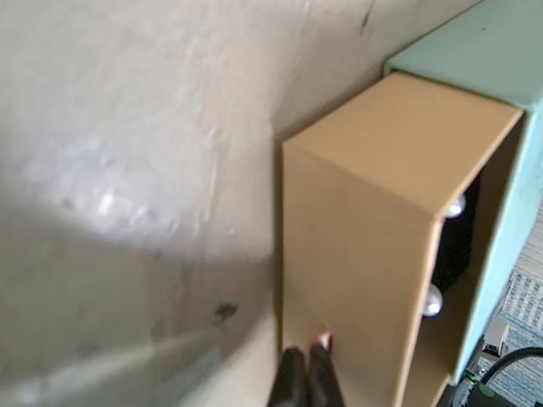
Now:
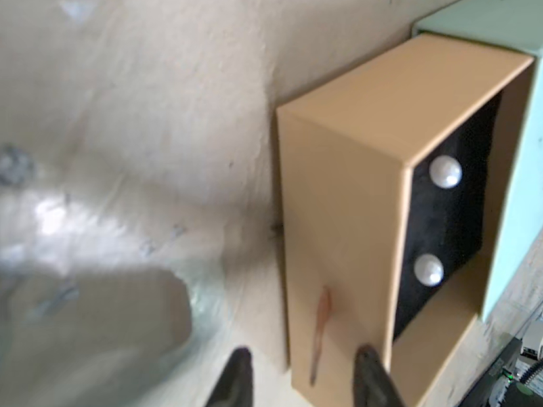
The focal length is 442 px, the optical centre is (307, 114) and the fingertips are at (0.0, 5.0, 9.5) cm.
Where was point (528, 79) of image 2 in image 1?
[519, 132]
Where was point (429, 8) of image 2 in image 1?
[405, 40]
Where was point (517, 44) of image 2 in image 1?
[505, 95]
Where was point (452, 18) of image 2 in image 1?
[428, 55]
